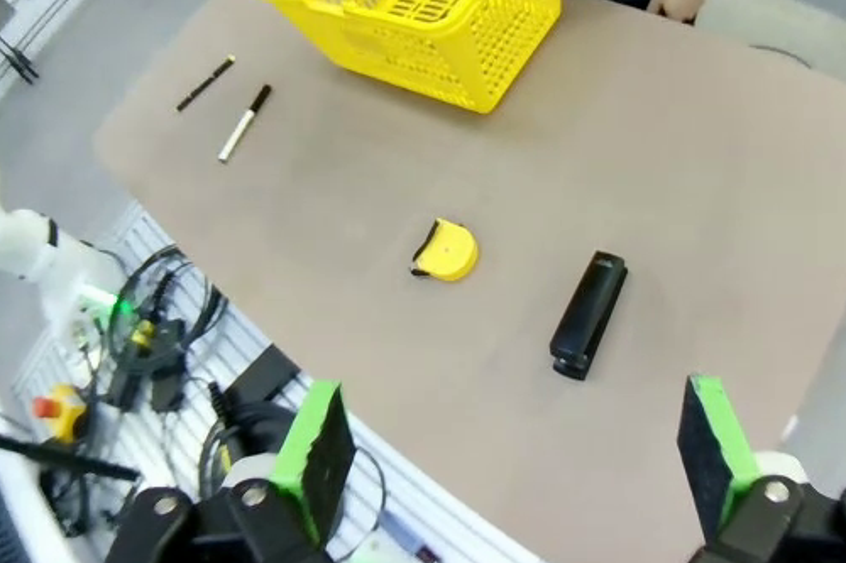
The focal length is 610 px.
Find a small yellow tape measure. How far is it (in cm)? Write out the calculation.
Position in the image: (447, 254)
Opposite edges: (435, 277), (461, 225)
Size in pixels = sqrt((461 - 435)**2 + (277 - 225)**2) = 58 px
Real size ~ 6.1 cm
Depth = focal length * real size / size in pixels = 610 * 6.1 / 58 = 64.2 cm
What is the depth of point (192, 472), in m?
0.748
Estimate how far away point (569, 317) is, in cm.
54.2
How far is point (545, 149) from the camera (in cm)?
69.0
